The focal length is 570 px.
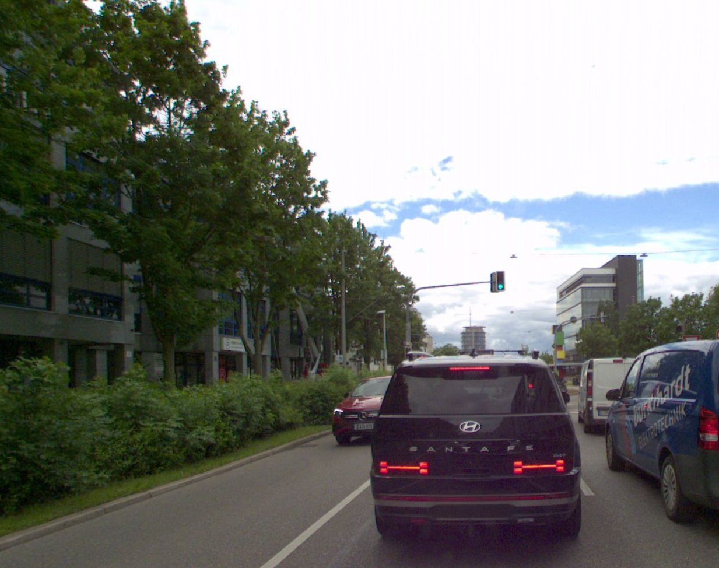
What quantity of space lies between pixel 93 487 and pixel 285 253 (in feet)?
68.1

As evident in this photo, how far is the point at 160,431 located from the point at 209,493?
1.89 m

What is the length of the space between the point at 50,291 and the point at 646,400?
21970mm

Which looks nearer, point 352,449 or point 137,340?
point 352,449

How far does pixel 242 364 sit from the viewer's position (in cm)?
3714

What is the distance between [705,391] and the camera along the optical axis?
175 inches

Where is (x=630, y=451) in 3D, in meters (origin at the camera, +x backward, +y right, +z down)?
(-6.73, 3.59, 2.15)

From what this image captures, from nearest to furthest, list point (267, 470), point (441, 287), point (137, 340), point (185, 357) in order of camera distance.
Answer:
1. point (267, 470)
2. point (441, 287)
3. point (137, 340)
4. point (185, 357)

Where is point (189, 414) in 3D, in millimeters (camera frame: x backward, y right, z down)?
(-11085, -2965, 2402)

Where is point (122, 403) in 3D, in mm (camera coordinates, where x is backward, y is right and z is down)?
(-10220, -3724, 1990)

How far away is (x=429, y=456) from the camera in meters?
4.36

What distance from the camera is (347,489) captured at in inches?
302

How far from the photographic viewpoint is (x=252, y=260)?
1092 inches

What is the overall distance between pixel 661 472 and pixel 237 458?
8.46 meters

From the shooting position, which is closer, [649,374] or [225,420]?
[649,374]

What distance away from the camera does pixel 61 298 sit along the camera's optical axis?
76.7 ft

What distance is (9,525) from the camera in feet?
22.1

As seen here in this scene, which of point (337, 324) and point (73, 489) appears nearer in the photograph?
point (73, 489)

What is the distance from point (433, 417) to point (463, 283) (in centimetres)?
2412

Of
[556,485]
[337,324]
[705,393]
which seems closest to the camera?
[556,485]

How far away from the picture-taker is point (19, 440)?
24.9 ft

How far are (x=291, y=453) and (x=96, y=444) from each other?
15.4ft

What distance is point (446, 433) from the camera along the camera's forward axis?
167 inches
